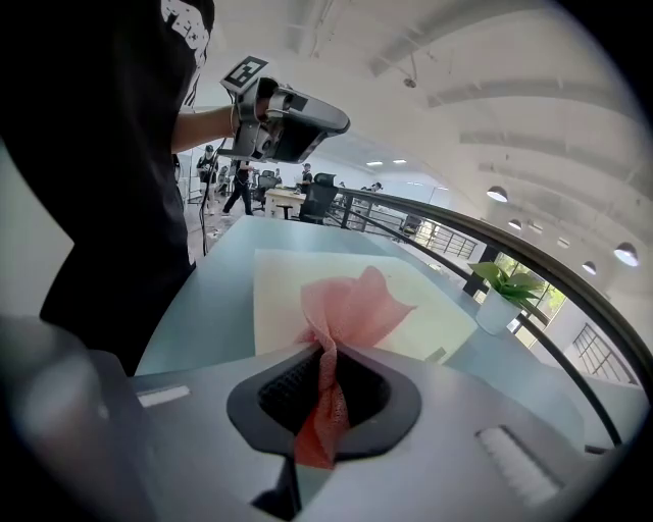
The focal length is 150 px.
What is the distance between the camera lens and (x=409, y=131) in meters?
2.84

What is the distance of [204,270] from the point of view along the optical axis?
24.7 cm

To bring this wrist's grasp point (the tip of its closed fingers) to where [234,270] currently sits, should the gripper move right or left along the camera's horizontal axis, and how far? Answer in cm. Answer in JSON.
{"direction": "left", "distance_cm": 17.2}

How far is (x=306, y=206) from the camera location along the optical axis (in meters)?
1.94

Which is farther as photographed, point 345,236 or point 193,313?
point 345,236

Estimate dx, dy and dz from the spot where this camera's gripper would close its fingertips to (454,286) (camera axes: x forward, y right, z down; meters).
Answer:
(0.374, 0.496, 0.035)

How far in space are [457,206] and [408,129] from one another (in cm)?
332.7

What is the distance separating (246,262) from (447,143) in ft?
18.78

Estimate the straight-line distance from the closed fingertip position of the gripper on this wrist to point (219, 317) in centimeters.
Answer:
15.0

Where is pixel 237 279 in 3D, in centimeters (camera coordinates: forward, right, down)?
(25.3, -15.9, 2.9)

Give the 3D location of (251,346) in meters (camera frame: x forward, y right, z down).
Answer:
(0.155, -0.086, 0.095)

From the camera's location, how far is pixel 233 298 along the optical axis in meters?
0.21

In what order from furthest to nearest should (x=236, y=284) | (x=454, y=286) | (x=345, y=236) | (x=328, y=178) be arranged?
(x=328, y=178) > (x=345, y=236) > (x=454, y=286) > (x=236, y=284)

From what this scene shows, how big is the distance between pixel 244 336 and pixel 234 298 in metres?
0.07

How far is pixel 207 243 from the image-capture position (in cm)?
193.6

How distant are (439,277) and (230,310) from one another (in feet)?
2.22

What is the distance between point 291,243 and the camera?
1.568 ft

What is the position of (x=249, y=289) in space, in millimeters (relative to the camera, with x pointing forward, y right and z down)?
(240, -128, 42)

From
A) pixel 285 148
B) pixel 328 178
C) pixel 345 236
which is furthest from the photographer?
pixel 328 178

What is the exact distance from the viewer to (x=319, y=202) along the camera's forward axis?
1882 millimetres

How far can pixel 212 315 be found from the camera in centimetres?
17.2

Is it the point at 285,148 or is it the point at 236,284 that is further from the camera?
the point at 236,284

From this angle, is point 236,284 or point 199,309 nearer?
point 199,309

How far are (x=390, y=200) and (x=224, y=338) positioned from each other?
3.855ft

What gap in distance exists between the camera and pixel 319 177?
1860 mm

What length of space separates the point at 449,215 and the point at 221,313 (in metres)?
0.91
